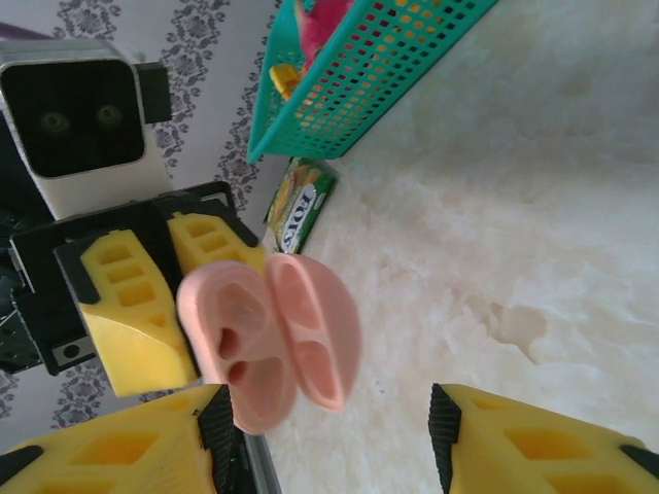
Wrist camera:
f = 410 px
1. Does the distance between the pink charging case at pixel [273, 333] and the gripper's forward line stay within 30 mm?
Yes
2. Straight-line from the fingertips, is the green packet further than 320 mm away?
Yes
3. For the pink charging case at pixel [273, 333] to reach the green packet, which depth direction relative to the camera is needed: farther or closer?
Farther
